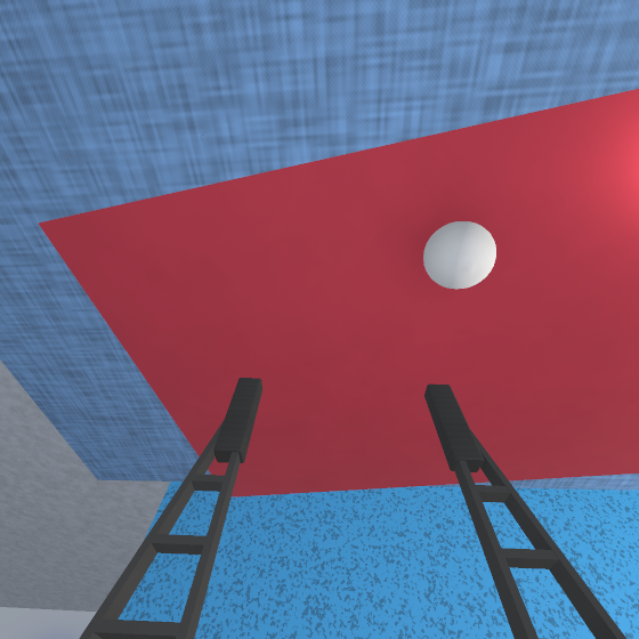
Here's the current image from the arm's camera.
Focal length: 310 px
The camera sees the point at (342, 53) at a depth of 0.163 metres.
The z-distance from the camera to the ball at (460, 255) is 0.178 metres.
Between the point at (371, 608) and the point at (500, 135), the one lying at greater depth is the point at (371, 608).
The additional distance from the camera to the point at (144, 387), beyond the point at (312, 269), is 0.080 metres.
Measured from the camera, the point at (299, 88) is 0.172 metres away.
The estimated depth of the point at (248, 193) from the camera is 0.204 metres.
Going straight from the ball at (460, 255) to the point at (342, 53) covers 0.126 metres.
